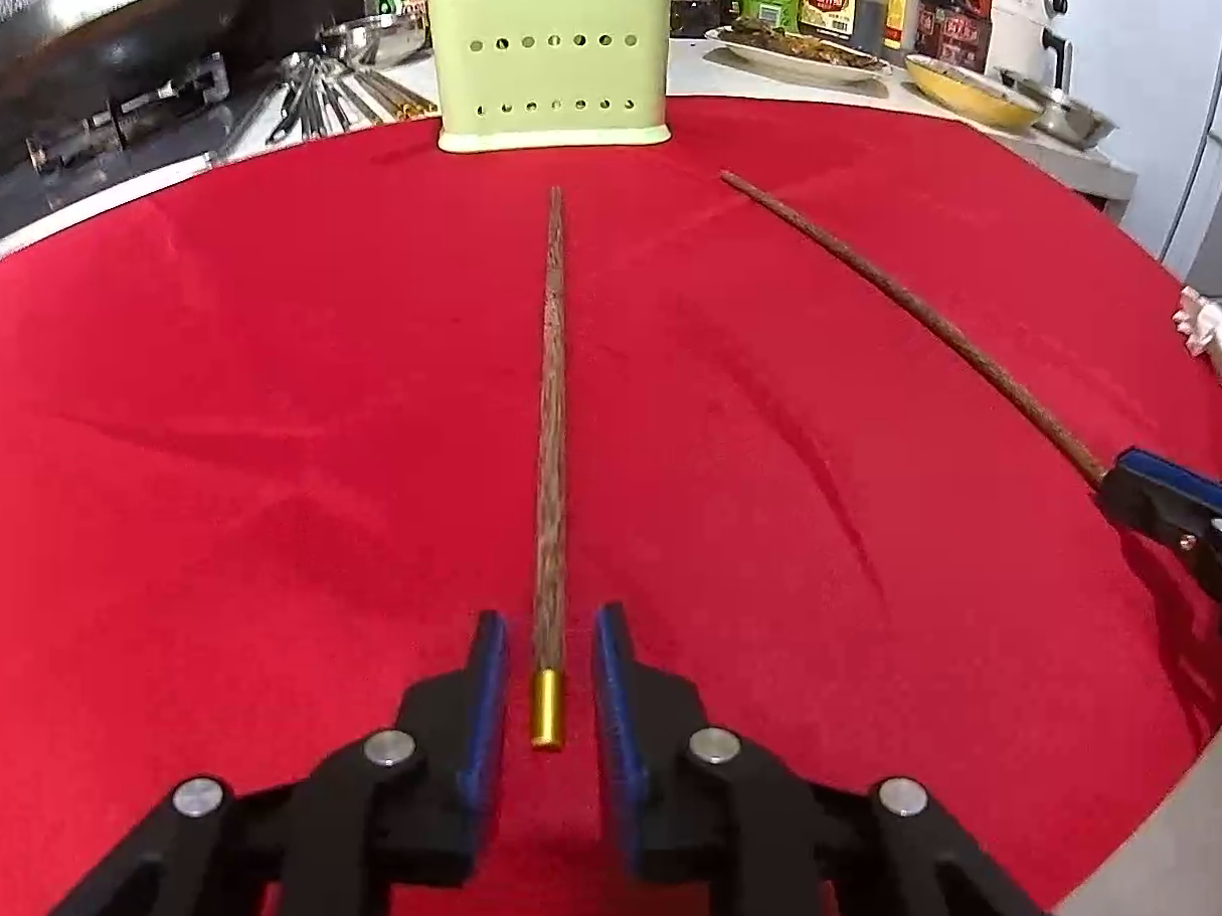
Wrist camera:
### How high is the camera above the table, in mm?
The camera is at 124 mm.

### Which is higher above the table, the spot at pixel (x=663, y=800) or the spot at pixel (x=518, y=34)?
It's the spot at pixel (x=518, y=34).

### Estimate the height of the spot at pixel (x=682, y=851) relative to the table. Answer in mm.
It's 49 mm up.

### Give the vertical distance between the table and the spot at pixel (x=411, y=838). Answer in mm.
Its height is 50 mm.

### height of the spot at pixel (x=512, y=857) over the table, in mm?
It's 0 mm up.

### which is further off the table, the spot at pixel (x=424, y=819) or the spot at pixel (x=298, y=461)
It's the spot at pixel (x=424, y=819).

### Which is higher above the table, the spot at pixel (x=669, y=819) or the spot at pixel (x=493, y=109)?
It's the spot at pixel (x=669, y=819).

